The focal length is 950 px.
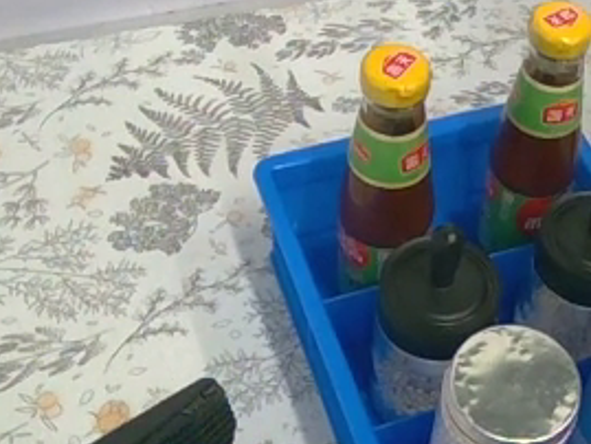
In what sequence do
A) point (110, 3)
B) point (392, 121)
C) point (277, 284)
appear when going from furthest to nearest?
point (110, 3), point (277, 284), point (392, 121)

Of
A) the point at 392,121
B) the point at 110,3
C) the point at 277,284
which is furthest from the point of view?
the point at 110,3

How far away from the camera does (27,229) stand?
2.117 feet

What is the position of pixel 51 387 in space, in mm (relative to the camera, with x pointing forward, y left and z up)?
(573, 134, -95)

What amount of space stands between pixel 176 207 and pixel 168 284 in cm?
6.2

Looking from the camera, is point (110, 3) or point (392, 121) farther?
point (110, 3)

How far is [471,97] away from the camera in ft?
2.322

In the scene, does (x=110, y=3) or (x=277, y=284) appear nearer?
(x=277, y=284)

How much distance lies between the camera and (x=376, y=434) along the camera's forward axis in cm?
47.4

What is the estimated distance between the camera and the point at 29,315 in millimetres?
604

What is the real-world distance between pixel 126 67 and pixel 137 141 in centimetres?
7.5

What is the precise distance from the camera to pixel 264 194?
54.7 centimetres

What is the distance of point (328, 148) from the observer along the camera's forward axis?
56.5cm

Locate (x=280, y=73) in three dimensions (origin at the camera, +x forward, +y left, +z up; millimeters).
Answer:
(729, 7, 109)

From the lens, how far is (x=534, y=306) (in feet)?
1.670

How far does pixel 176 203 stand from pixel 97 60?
15.1 centimetres

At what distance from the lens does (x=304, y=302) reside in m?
0.498

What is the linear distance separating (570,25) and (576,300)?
14.1 centimetres

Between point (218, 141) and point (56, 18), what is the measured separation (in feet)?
0.578

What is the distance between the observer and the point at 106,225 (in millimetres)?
645

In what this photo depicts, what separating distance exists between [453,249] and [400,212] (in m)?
0.059

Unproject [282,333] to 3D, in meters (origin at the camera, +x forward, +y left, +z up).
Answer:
(0.587, 0.006, -0.068)

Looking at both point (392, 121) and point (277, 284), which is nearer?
point (392, 121)
